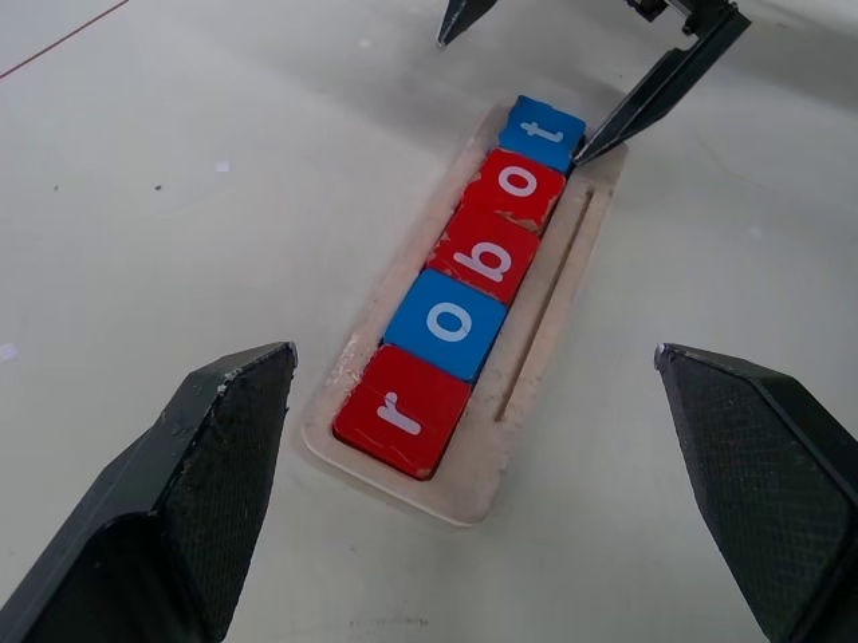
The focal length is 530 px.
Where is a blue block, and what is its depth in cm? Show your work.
Pixel: (445, 322)
Edges: (403, 302), (491, 345)
Span in pixels = √((491 - 403)² + (345 - 302)²) = 98 px
Real span ≈ 3.2 cm
Distance = focal length × real span / span in pixels = 530 × 3.2 / 98 = 17.3 cm
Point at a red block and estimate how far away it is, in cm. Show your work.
Pixel: (404, 409)
Edges: (378, 458), (427, 363)
Span in pixels = √((427 - 378)² + (458 - 363)²) = 107 px
Real span ≈ 3.2 cm
Distance = focal length × real span / span in pixels = 530 × 3.2 / 107 = 15.9 cm
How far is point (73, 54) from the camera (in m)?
0.22
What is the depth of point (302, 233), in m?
0.19
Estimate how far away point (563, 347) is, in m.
0.18
